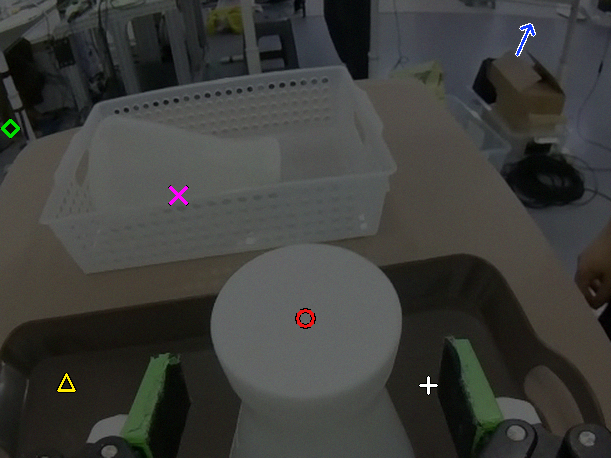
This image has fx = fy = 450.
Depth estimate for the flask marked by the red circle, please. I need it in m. 0.122 m
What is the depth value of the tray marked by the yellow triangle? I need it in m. 0.296 m
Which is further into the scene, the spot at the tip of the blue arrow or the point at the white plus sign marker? The spot at the tip of the blue arrow
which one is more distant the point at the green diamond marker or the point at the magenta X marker The point at the green diamond marker
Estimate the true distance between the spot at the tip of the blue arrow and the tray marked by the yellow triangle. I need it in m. 4.409 m
